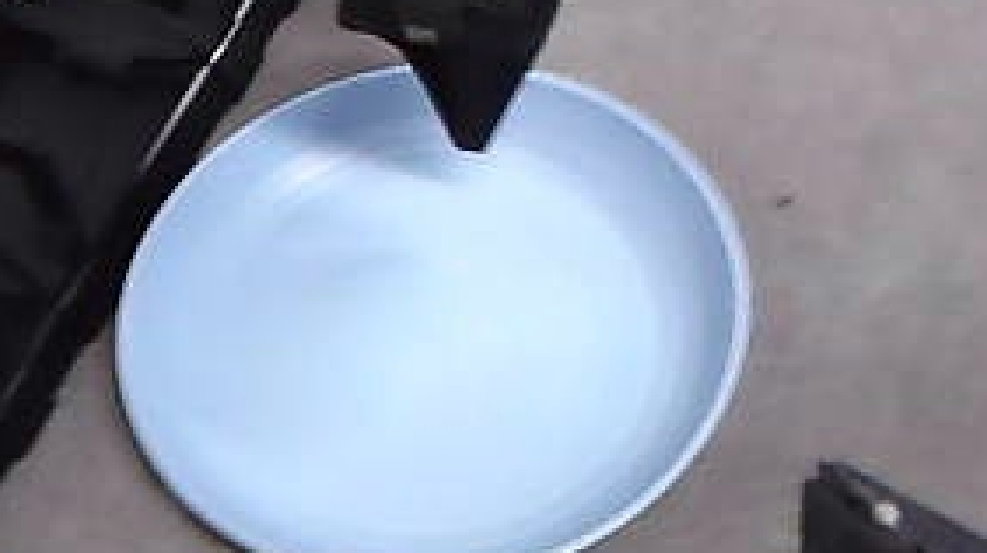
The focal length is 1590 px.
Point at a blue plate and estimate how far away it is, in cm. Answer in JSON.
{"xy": [421, 362], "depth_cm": 52.0}
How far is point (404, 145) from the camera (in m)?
0.57
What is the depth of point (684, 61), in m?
0.57
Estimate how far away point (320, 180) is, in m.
0.57
